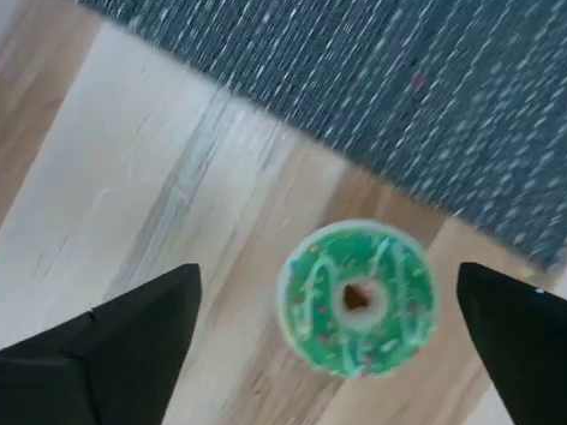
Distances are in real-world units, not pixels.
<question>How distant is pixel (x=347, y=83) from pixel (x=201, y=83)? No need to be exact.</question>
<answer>From pixel (x=201, y=83) to pixel (x=347, y=83) it is 2 inches.</answer>
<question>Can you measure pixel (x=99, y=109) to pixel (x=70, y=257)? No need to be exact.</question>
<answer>Pixel (x=70, y=257) lies at a distance from pixel (x=99, y=109) of about 2 inches.</answer>
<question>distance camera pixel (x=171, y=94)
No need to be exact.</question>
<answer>Pixel (x=171, y=94) has a depth from the camera of 5 inches.</answer>
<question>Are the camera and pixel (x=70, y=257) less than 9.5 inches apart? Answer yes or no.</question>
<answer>Yes.</answer>
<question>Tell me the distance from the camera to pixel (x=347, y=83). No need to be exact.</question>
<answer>The camera depth at pixel (x=347, y=83) is 5 inches.</answer>
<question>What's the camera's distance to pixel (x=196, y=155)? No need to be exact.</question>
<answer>From the lens, pixel (x=196, y=155) is about 5 inches away.</answer>
